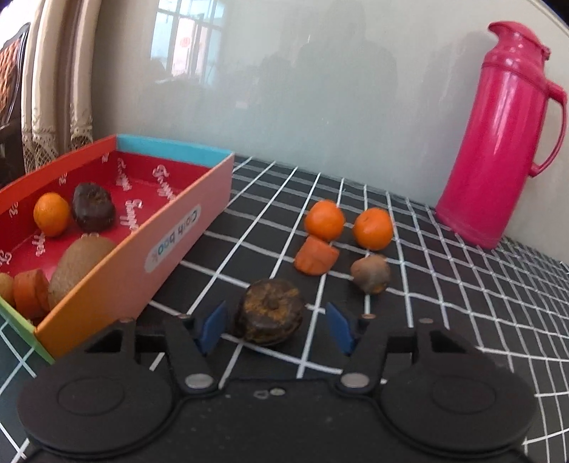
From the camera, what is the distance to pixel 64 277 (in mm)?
106

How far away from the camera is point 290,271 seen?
21.5 cm

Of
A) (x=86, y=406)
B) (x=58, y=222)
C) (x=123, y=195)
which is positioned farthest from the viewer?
(x=123, y=195)

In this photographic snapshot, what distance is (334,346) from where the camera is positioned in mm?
160

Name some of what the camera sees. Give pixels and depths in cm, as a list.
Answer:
- box (149, 249): 14.6 cm
- table (462, 321): 19.2 cm

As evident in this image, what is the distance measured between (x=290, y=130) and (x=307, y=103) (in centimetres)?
5.8

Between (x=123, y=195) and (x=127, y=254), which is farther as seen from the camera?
(x=123, y=195)

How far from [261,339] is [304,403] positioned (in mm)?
96

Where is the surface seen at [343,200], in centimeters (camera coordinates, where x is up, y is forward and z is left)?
(5.8, 35.6, -9.1)

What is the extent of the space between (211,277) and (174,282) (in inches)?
1.11

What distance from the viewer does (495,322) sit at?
19.2 cm

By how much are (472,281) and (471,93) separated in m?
0.331

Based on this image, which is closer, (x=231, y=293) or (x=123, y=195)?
(x=231, y=293)

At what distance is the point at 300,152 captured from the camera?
0.455 metres

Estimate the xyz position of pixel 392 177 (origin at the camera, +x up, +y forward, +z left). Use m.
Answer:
(0.116, 0.433, -0.205)

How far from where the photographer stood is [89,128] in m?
0.469

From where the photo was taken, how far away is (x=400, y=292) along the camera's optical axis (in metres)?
0.213

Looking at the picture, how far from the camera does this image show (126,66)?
1.398ft
